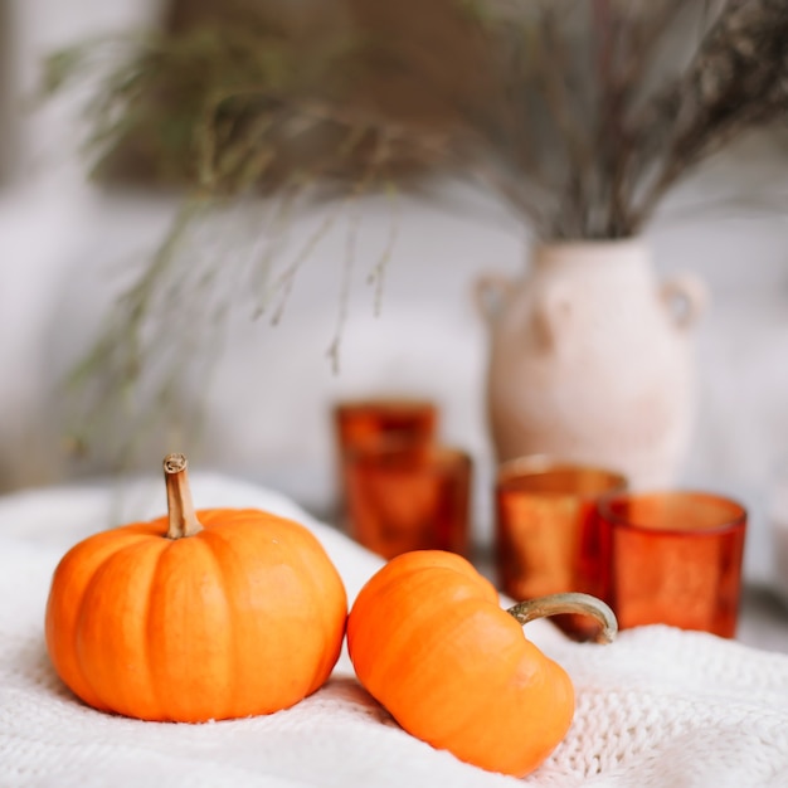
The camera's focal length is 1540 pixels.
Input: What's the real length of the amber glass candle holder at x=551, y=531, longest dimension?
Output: 2.7 in.
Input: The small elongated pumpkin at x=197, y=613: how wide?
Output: 3.7 in.
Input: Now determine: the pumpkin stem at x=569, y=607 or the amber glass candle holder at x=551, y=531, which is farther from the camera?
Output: The amber glass candle holder.
